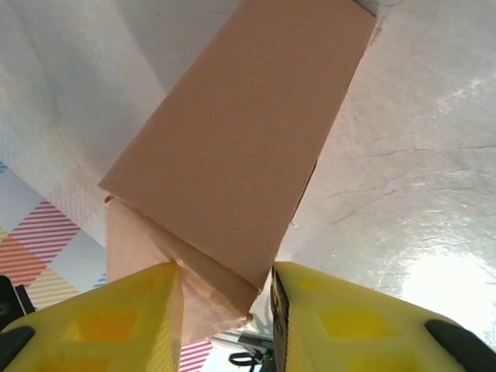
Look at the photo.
Would the gripper still be short of the box at (246, 121) after advancing 2 inches in the direction it points?
nope
How far laterally do the gripper fingers have to travel to be aligned with the box at (246, 121)?
0.2 inches right
